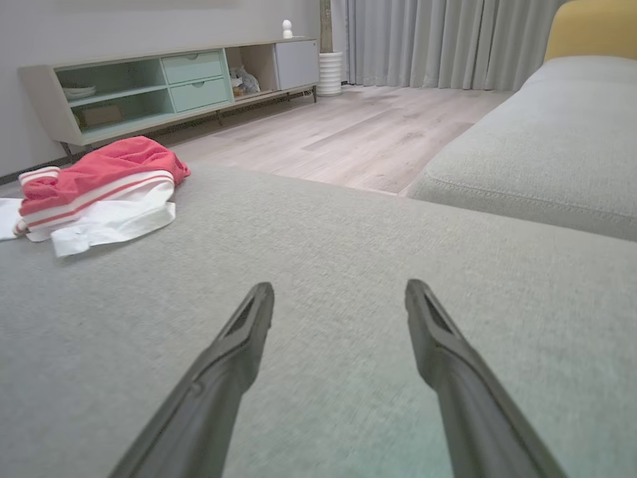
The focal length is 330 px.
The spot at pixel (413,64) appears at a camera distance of 341 centimetres.
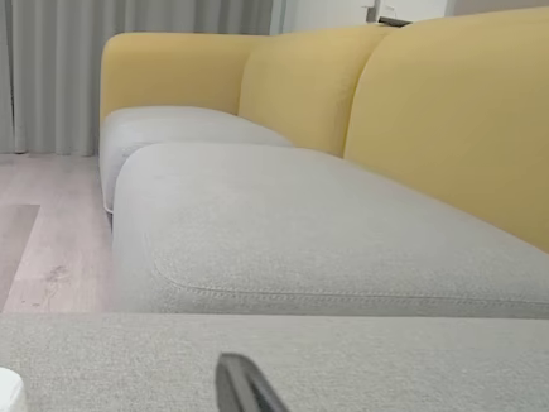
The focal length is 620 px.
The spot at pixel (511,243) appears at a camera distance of 93 centimetres.
